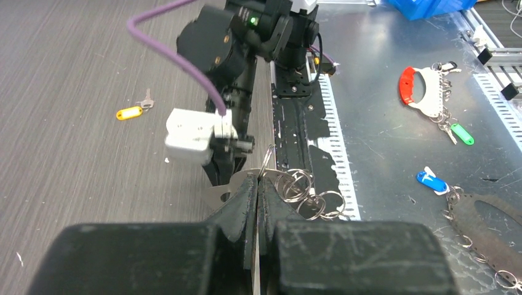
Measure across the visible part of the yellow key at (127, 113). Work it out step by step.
True span ≈ 5.1 cm
Edges: (116, 116), (142, 110)
Span in the image = √((142 - 116)² + (116 - 110)²) = 27 px
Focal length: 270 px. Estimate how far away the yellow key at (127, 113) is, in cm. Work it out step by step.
Distance = focal length · true span / span in the image = 270 · 5.1 / 27 = 51.0 cm
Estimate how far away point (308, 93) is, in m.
0.55
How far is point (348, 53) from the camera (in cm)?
62.5
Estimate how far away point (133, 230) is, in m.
0.03
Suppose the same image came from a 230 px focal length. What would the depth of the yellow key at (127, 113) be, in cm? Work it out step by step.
Distance = focal length · true span / span in the image = 230 · 5.1 / 27 = 43.4 cm
